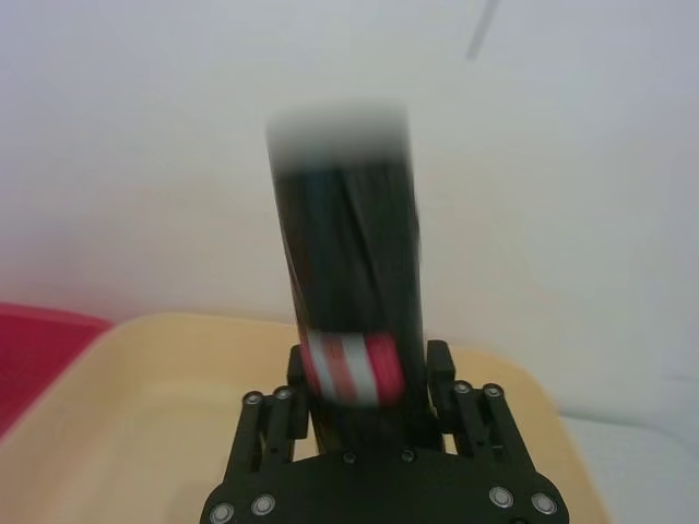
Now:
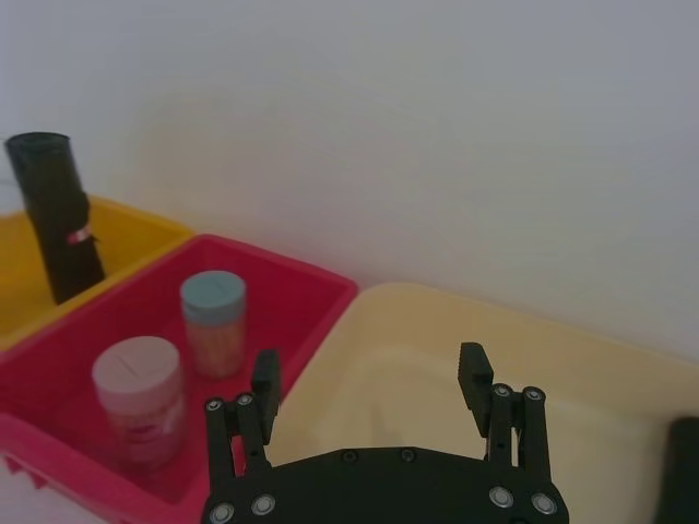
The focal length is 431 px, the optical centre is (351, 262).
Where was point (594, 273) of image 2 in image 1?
[434, 272]
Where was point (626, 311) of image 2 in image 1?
[467, 304]
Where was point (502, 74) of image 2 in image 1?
[318, 92]
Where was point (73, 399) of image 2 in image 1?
out of view
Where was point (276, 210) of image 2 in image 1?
[118, 243]
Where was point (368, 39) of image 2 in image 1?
[184, 62]
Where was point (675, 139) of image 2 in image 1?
[475, 144]
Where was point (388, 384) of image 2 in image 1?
hidden
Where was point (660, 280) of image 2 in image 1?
[488, 271]
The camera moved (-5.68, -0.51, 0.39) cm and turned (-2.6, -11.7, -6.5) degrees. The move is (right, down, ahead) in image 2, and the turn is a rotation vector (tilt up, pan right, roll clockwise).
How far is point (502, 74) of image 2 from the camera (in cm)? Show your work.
Same point in image 1: (318, 92)
Lens distortion: small
Without the rotation = (318, 92) rotated by (2.6, 11.7, 6.5) degrees = (428, 69)
Parallax in x = 428 − 502 = -74 px
Pixels from centre = 428 − 351 = 77 px
Depth = (focal length × move right − pixels from centre × move ahead) / parallax = (431 × (-5.68) − 77 × 0.39) / (-74) = (-2448.08 − 30.03) / (-74) = -2478.11 / (-74) = 33.5 cm
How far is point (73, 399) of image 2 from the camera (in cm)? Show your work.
Same point in image 1: out of view, so can't triangulate
Depth by eye ≈ 33.1 cm
